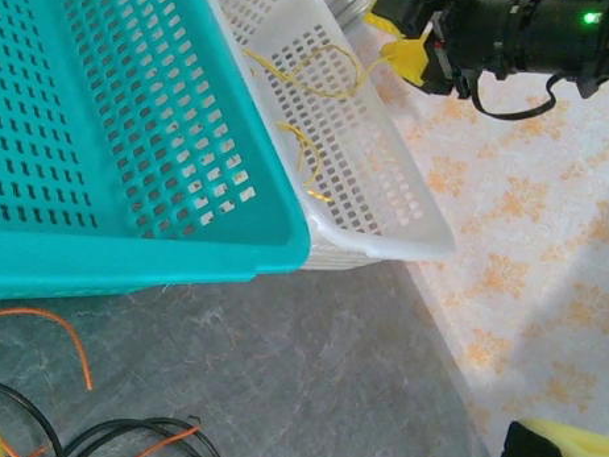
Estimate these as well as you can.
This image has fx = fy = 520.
Toward the white basket at (x=380, y=215): must the teal basket at (x=49, y=133) shift left or right in the frame?
right

Does the white basket at (x=380, y=215) lie farther from the camera than the teal basket at (x=49, y=133), or closer to it?
farther

Relative to the photo, should the white basket at (x=380, y=215) be pushed down or up so it arrives at the teal basket at (x=49, y=133)?
up

